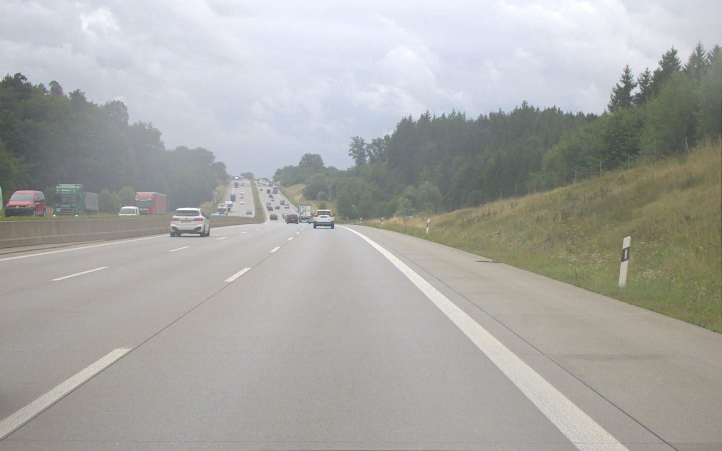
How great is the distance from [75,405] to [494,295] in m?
13.4

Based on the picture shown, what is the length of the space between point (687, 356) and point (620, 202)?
1723 inches

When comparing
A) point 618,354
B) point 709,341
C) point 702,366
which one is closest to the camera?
point 702,366

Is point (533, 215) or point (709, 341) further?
point (533, 215)

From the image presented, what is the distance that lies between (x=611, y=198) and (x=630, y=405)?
174ft

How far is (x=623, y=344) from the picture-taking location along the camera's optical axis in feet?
47.8

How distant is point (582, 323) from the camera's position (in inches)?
673

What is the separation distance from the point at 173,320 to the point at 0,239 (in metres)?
27.0

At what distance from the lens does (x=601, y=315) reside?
1848 centimetres

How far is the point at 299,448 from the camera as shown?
8.24 metres

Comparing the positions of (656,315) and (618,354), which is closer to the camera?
(618,354)

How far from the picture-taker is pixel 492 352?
13.7 meters

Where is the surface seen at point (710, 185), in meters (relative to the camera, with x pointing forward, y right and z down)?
(48.97, 13.37, -1.35)

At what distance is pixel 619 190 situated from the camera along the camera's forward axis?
203ft

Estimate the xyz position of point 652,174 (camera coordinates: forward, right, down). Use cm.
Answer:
(6491, 1482, -234)

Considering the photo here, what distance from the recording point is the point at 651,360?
42.4 ft

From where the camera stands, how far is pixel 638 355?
13466mm

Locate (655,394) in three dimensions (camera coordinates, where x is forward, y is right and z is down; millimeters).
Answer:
(10671, 2460, 1424)

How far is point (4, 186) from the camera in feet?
235

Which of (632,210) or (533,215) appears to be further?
(533,215)

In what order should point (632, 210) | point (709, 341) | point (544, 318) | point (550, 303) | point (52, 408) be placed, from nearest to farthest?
1. point (52, 408)
2. point (709, 341)
3. point (544, 318)
4. point (550, 303)
5. point (632, 210)

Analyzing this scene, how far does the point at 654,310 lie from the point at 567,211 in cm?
4649

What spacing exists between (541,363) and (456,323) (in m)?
4.42
